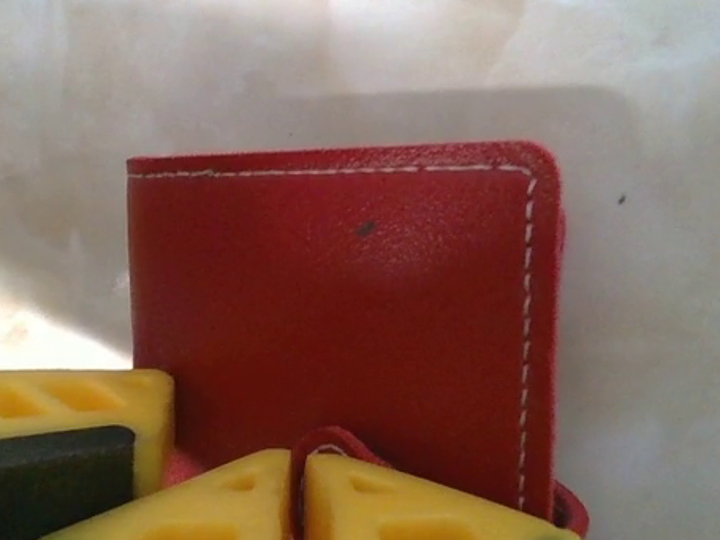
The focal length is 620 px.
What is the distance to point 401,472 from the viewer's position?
0.084m

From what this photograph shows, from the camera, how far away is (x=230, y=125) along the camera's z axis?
0.110 m

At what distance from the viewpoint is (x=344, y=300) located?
0.092 m

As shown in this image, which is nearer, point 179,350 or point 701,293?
point 701,293

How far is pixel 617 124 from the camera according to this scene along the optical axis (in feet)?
0.274

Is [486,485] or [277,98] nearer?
[486,485]

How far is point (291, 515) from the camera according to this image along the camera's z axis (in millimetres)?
95

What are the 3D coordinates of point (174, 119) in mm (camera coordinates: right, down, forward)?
(-35, -29, 115)

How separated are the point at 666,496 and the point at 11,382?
89 millimetres

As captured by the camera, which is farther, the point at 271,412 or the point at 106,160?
the point at 106,160

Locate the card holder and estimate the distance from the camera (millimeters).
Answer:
(339, 287), 92 millimeters

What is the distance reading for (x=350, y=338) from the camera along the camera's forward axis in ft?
0.302

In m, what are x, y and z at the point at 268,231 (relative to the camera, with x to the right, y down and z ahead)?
(-0.014, -0.006, 0.097)

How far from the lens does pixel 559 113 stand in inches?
3.40

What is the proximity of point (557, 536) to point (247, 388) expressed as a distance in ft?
0.174

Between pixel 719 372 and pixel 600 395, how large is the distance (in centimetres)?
1.5

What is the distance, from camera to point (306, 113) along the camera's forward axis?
0.337ft

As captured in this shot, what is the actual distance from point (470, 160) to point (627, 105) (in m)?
0.022
